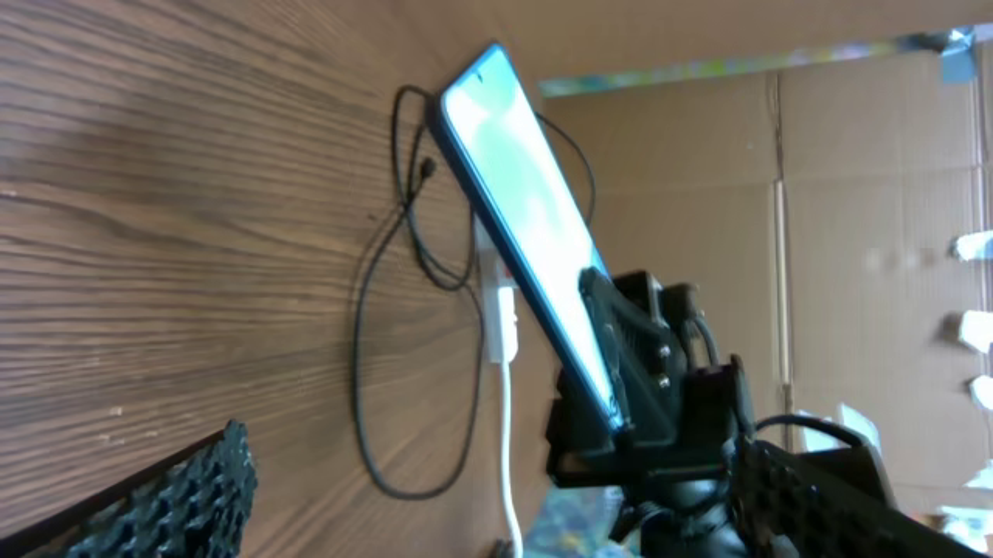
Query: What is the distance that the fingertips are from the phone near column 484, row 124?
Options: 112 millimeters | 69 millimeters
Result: 112 millimeters
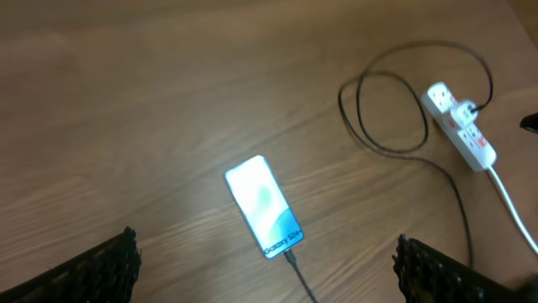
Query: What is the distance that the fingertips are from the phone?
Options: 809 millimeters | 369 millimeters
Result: 369 millimeters
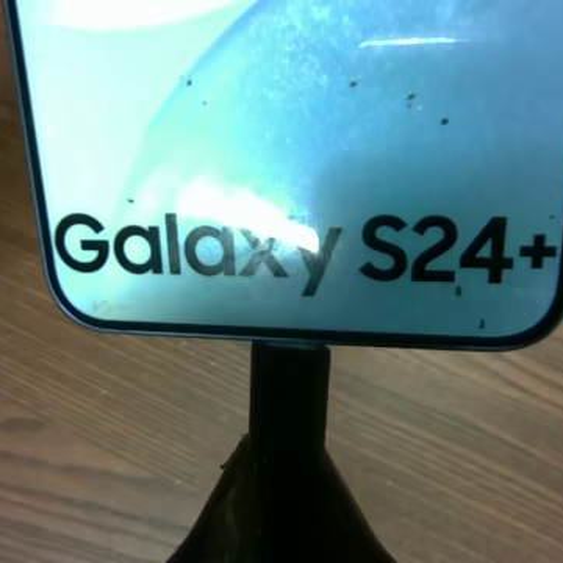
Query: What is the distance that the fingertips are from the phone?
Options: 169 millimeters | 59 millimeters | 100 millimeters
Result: 59 millimeters
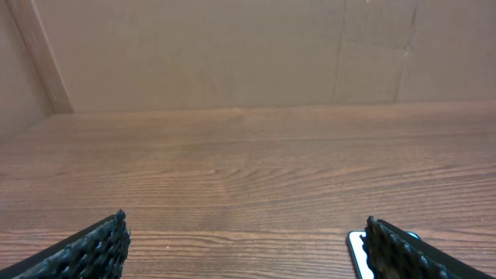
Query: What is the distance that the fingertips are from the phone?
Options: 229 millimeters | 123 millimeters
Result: 229 millimeters
